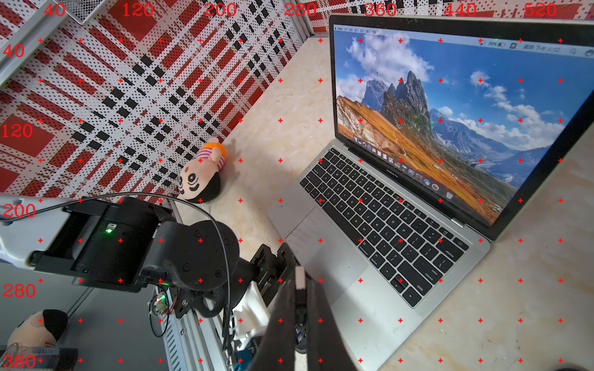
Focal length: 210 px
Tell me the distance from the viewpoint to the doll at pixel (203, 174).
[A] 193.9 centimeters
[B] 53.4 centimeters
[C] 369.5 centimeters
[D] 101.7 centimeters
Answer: B
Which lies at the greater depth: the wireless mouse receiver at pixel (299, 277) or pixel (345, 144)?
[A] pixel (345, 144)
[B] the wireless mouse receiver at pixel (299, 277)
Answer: A
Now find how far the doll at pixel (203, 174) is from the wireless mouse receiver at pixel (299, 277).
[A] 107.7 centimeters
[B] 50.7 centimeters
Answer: B
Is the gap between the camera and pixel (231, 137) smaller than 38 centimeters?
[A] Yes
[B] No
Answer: B
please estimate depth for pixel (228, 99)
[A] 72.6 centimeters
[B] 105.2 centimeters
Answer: A
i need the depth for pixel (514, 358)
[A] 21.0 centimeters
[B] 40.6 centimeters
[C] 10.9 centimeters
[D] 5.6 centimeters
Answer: A
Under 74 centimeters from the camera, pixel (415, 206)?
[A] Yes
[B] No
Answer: A
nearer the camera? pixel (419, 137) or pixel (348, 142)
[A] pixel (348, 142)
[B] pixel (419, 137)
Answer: B
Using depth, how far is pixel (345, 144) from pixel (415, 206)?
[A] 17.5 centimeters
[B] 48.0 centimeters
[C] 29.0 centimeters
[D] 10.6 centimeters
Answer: A
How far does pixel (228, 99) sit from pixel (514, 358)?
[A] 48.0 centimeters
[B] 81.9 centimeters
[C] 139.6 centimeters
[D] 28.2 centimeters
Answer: B
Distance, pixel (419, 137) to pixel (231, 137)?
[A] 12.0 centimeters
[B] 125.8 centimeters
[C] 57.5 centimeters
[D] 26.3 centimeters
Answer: C
